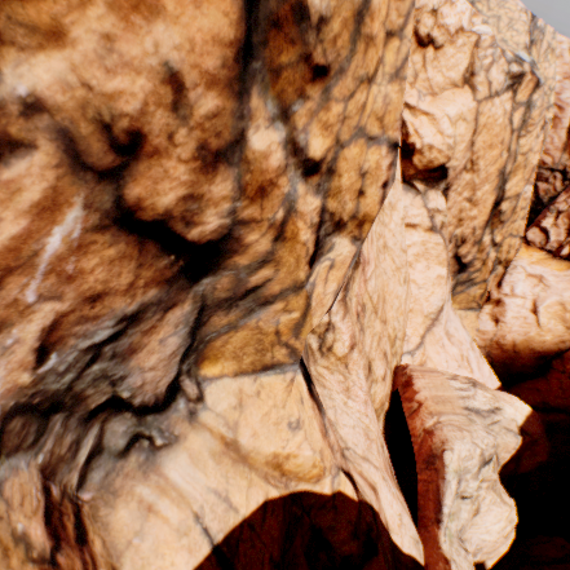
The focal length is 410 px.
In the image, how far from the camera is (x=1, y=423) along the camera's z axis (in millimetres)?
5596

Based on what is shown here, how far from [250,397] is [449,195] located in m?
20.1

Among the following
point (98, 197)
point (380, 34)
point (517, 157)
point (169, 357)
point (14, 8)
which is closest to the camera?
point (14, 8)

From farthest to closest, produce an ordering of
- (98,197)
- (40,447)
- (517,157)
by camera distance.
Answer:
1. (517,157)
2. (40,447)
3. (98,197)

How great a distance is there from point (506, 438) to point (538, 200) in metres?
33.4

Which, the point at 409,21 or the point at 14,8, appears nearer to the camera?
the point at 14,8

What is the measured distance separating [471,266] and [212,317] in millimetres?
27647

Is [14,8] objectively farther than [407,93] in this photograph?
No

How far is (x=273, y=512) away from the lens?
8921 millimetres

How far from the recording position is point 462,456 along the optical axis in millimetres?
14237

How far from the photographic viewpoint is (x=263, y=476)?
9268 mm

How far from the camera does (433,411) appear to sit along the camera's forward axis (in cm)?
1595

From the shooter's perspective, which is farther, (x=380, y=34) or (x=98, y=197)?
(x=380, y=34)

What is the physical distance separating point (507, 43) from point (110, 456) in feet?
96.1

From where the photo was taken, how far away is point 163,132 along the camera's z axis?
5118 mm

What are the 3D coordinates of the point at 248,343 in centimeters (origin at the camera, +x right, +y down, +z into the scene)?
(-82, 132, 935)

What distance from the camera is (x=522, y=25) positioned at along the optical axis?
2530 cm

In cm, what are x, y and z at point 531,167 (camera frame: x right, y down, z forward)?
(1745, -830, 2914)

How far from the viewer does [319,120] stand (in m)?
6.98

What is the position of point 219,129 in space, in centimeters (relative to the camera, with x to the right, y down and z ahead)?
(-90, -212, 566)

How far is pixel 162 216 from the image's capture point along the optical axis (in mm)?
5946

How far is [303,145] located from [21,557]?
707 centimetres

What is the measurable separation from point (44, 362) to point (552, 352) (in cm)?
3536
